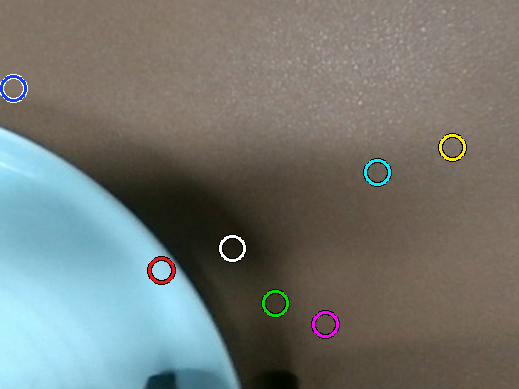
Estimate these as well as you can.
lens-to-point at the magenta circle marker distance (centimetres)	15.3
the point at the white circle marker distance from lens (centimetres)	15.2
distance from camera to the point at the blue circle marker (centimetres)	15.0
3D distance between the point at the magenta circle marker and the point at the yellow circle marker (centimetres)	5.5
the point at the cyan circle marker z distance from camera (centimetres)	14.8
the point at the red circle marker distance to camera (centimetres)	13.9
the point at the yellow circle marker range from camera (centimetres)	14.6
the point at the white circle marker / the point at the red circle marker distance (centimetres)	2.1
